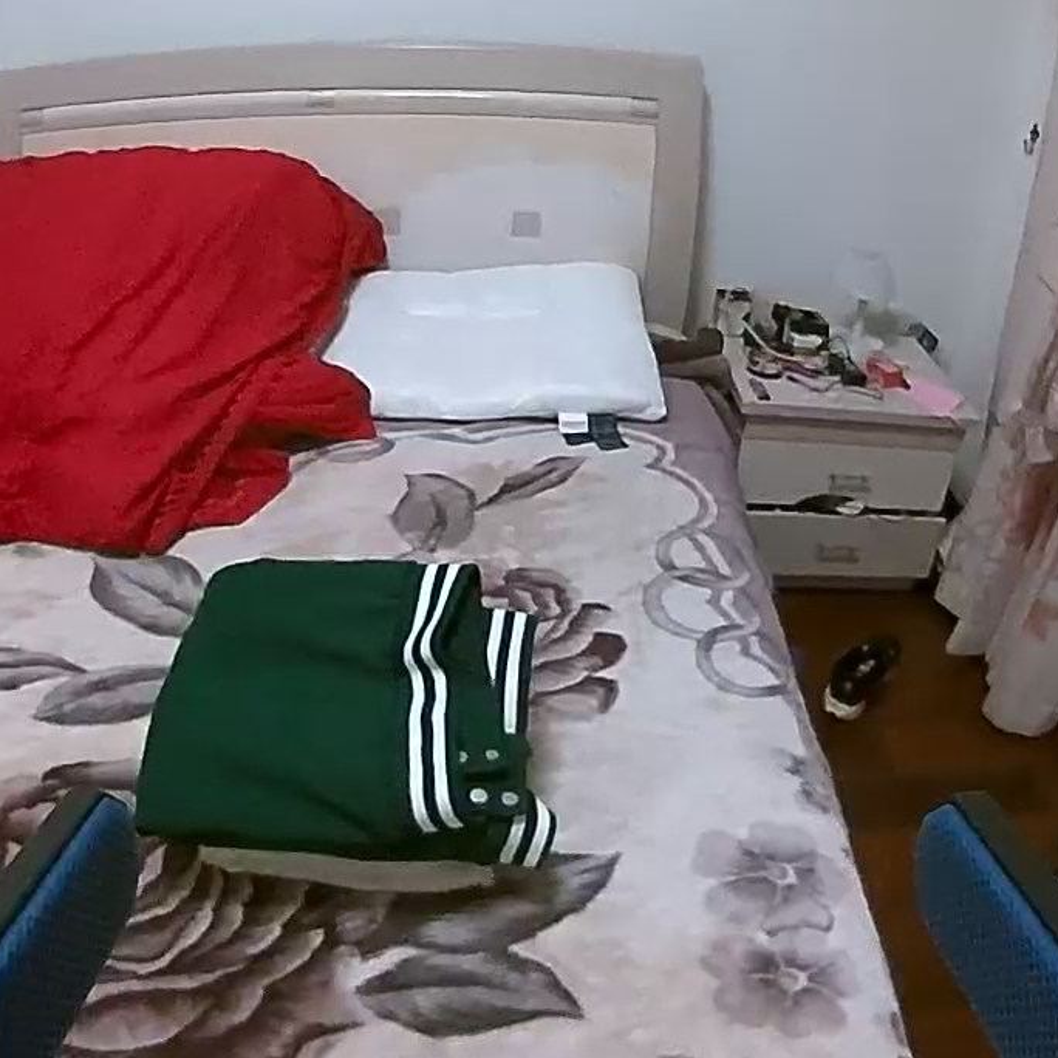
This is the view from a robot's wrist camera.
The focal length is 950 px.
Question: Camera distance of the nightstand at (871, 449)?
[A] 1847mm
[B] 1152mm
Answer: [A]

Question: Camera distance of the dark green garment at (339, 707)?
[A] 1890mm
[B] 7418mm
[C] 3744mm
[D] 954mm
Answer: [D]

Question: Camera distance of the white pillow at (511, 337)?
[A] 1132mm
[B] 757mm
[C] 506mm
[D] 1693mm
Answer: [D]

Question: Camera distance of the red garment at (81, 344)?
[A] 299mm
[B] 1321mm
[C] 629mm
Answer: [B]

